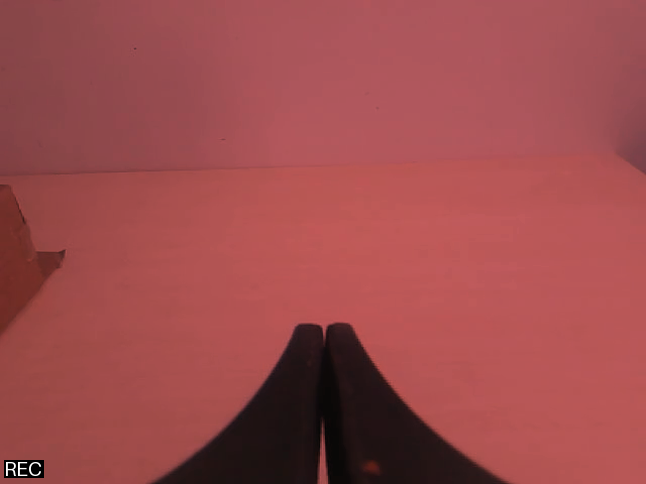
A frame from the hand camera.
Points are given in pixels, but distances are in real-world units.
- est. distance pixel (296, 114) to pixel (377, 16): 15.2 centimetres
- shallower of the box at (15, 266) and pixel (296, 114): the box at (15, 266)
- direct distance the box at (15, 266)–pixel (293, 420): 42.8 centimetres
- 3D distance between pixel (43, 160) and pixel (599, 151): 74.9 centimetres
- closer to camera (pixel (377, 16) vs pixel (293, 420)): pixel (293, 420)
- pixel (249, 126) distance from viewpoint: 64.9 centimetres
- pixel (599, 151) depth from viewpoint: 68.4 centimetres
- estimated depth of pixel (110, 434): 32.5 centimetres
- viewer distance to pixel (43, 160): 67.1 centimetres
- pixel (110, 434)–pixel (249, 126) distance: 42.0 centimetres
